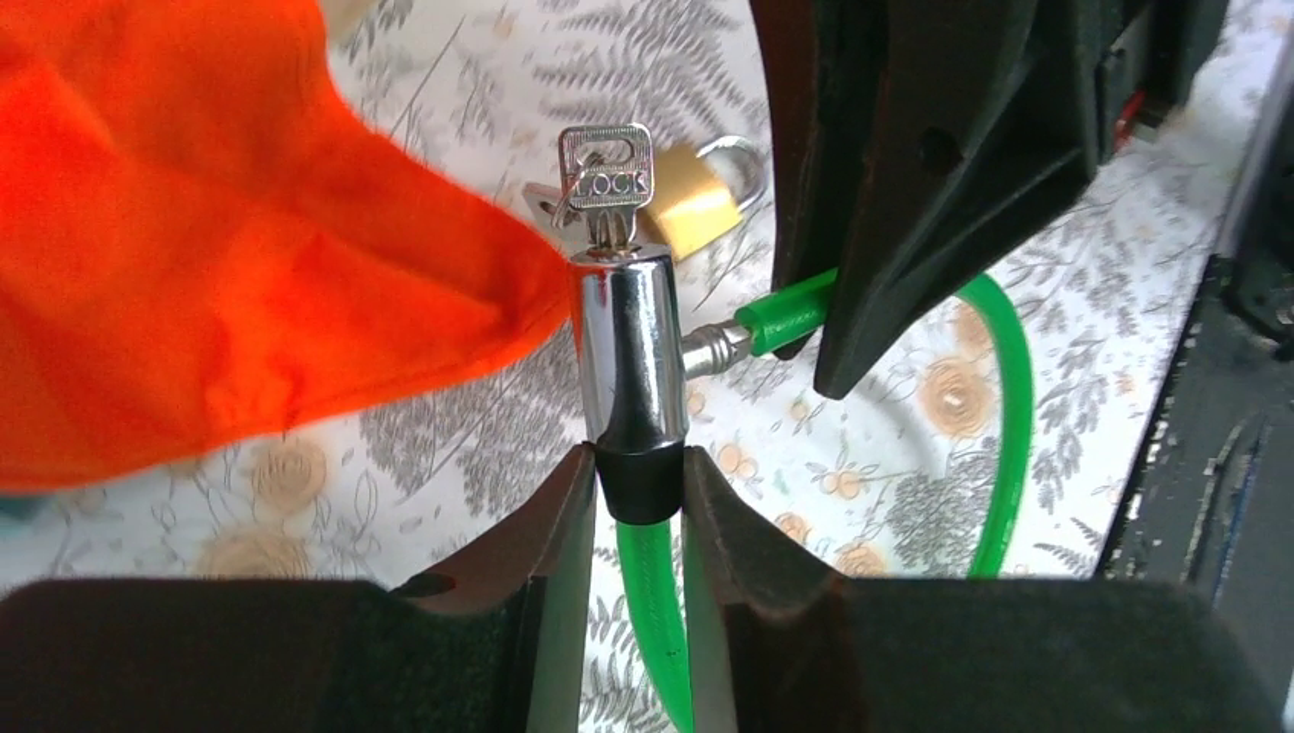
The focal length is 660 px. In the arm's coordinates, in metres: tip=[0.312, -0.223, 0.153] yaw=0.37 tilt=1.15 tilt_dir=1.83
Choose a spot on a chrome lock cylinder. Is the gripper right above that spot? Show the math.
Chrome lock cylinder: pixel (630, 342)
Going straight down, the gripper lands at: (640, 456)
Error right in the image ≈ -0.008 m
Error up in the image ≈ 0.017 m
Image right, in the arm's axes = (cos(yaw), sin(yaw)) = (cos(0.37), sin(0.37)) = (0.932, 0.362)
Image up, in the arm's axes = (-sin(yaw), cos(yaw)) = (-0.362, 0.932)
Move = error right * image right + error up * image up = -0.008 * (0.932, 0.362) + 0.017 * (-0.362, 0.932) = (-0.014, 0.013) m
Target = tip + move = (0.312, -0.223) + (-0.014, 0.013) = (0.298, -0.210) m
Distance to move = sqrt((-0.014)^2 + 0.013^2) = 0.019 m
Lined up (within 0.02 m)? 0.019 < 0.02, so yes
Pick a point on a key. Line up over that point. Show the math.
Key: pixel (606, 171)
Going straight down, the gripper lands at: (640, 456)
Error right in the image ≈ -0.015 m
Error up in the image ≈ 0.049 m
Image right, in the arm's axes = (cos(yaw), sin(yaw)) = (cos(0.37), sin(0.37)) = (0.932, 0.362)
Image up, in the arm's axes = (-sin(yaw), cos(yaw)) = (-0.362, 0.932)
Move = error right * image right + error up * image up = -0.015 * (0.932, 0.362) + 0.049 * (-0.362, 0.932) = (-0.032, 0.040) m
Target = tip + move = (0.312, -0.223) + (-0.032, 0.040) = (0.280, -0.183) m
Distance to move = sqrt((-0.032)^2 + 0.040^2) = 0.051 m
Lined up to begin with (within 0.02 m)? 0.051 >= 0.02, so no
